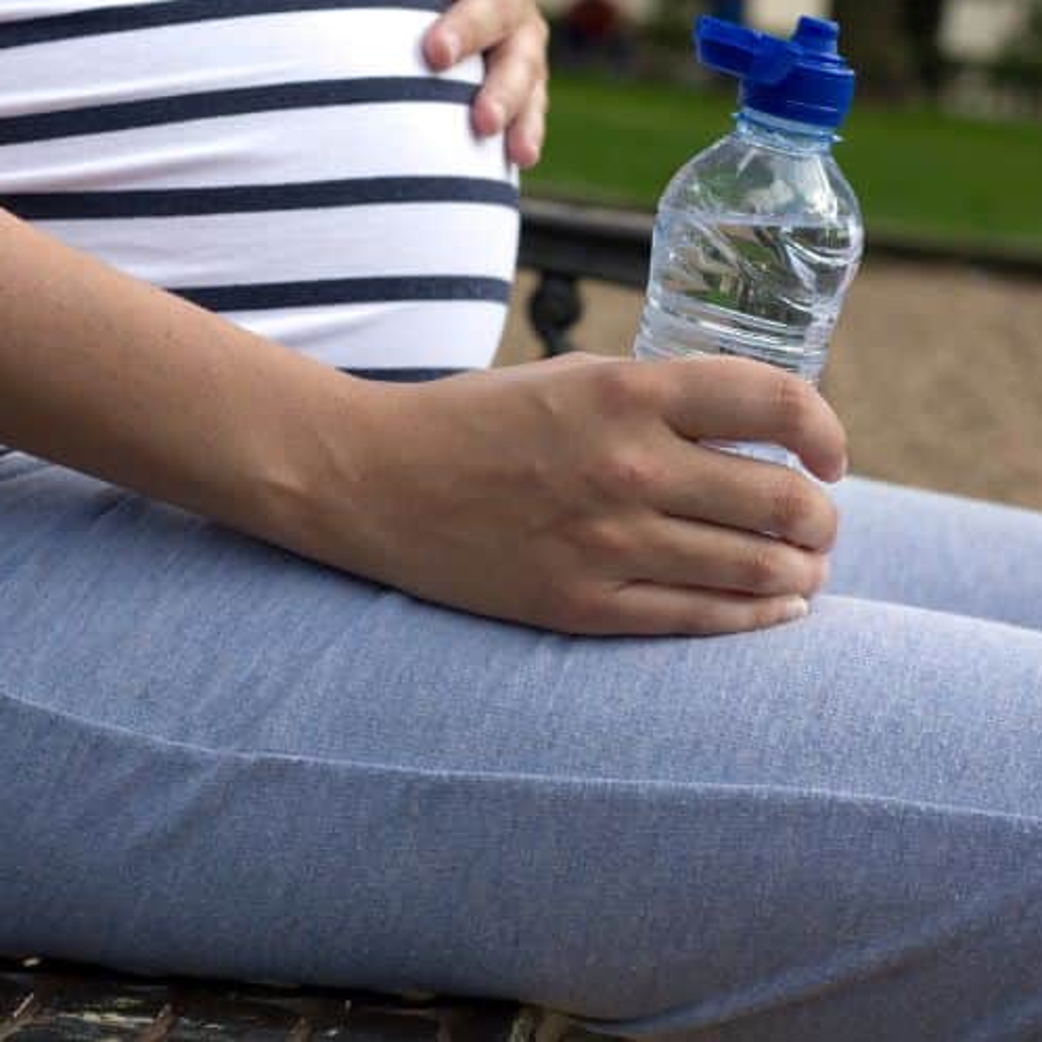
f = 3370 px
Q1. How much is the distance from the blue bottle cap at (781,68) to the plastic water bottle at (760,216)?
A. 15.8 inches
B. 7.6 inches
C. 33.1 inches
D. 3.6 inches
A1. D

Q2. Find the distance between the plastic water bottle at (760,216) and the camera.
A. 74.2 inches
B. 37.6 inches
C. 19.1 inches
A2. B

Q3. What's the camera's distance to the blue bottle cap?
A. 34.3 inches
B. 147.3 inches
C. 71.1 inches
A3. A

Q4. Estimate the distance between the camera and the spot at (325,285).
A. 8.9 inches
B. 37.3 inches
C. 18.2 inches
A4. B

